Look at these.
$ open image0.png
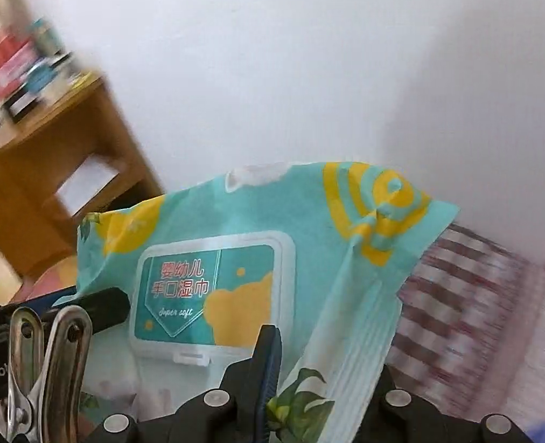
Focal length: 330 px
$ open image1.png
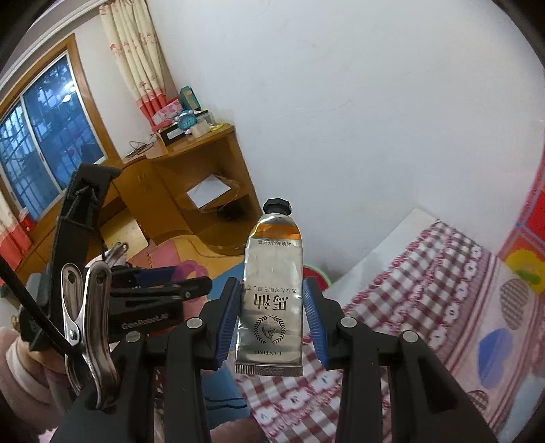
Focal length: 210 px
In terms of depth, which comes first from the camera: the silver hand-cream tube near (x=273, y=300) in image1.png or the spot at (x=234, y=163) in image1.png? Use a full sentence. Out of the silver hand-cream tube near (x=273, y=300) in image1.png and the spot at (x=234, y=163) in image1.png, closest to the camera is the silver hand-cream tube near (x=273, y=300) in image1.png.
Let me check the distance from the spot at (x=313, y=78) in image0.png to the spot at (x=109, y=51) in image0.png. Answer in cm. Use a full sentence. Measured in 3D, the distance from the spot at (x=313, y=78) in image0.png to the spot at (x=109, y=51) in image0.png is 58.4 centimetres.
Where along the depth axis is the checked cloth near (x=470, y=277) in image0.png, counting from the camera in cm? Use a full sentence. The distance from the camera to the checked cloth near (x=470, y=277) in image0.png is 21.6 centimetres.
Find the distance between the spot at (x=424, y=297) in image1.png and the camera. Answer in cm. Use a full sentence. The spot at (x=424, y=297) in image1.png has a depth from the camera of 20.1 centimetres.
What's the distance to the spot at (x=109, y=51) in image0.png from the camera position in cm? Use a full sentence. The spot at (x=109, y=51) in image0.png appears at a camera distance of 61.2 centimetres.
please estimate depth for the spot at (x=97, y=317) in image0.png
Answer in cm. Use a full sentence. The depth of the spot at (x=97, y=317) in image0.png is 12.8 centimetres.
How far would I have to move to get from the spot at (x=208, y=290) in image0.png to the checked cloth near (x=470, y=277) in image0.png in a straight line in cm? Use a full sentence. The estimated distance from the checked cloth near (x=470, y=277) in image0.png to the spot at (x=208, y=290) in image0.png is 19.5 centimetres.
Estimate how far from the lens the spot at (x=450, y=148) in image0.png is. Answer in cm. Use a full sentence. The camera is separated from the spot at (x=450, y=148) in image0.png by 21.9 centimetres.
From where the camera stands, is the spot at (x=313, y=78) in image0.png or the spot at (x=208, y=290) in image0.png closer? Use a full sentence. The nearer to the camera, of the spot at (x=313, y=78) in image0.png and the spot at (x=208, y=290) in image0.png, is the spot at (x=208, y=290) in image0.png.
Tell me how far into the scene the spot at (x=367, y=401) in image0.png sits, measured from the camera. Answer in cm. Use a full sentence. Looking through the camera, the spot at (x=367, y=401) in image0.png is about 7.1 centimetres away.
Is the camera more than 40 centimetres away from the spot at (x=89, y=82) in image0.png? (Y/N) Y
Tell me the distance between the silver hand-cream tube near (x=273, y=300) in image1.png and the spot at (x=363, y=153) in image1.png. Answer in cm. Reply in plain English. Straight-line distance, the silver hand-cream tube near (x=273, y=300) in image1.png to the spot at (x=363, y=153) in image1.png: 36.8 centimetres.
